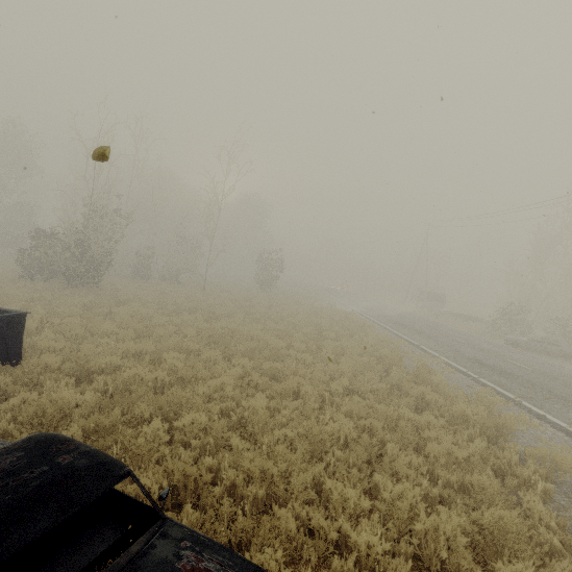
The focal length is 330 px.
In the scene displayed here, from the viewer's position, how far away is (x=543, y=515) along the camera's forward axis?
4.86 metres

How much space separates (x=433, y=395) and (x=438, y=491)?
3865 mm

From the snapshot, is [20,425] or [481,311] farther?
[481,311]

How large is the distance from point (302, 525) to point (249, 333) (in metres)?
10.3

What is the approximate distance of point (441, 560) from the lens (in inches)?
164

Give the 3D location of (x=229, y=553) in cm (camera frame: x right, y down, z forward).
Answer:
(-52, 248, 306)

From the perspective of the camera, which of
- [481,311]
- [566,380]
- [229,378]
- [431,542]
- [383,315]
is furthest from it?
[481,311]

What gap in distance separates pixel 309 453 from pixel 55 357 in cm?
695

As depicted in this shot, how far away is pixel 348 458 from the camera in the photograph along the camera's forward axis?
5970mm

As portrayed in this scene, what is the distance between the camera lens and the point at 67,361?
352 inches

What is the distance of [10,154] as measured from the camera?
3217 cm

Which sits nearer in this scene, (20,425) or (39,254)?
(20,425)

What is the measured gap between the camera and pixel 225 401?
7682 millimetres

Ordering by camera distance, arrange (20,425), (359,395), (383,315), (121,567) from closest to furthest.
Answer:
1. (121,567)
2. (20,425)
3. (359,395)
4. (383,315)

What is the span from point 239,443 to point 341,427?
2.07 meters

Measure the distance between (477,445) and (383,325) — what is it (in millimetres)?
16564

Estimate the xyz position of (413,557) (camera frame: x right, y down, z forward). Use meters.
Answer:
(1.68, 3.59, 4.34)

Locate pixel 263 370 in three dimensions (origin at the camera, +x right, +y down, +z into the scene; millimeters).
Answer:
(-696, 2645, 10332)

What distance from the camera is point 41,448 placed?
3.38m

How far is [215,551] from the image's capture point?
305 centimetres

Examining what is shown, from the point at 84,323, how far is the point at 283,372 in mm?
8208

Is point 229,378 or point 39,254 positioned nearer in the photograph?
point 229,378

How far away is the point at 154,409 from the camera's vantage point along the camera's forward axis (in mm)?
6425
